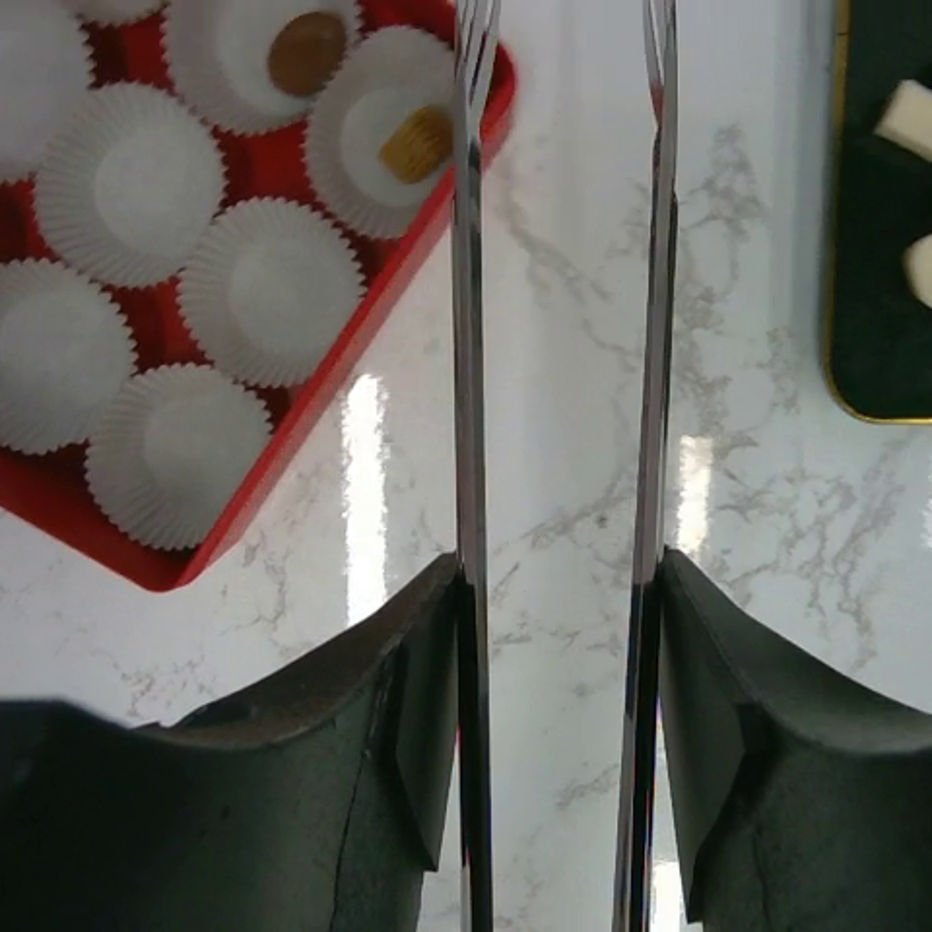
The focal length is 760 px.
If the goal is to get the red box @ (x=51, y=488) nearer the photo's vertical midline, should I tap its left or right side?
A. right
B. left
B
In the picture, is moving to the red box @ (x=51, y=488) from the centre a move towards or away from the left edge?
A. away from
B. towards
B
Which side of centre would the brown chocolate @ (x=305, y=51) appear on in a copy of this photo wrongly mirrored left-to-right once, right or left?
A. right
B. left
A
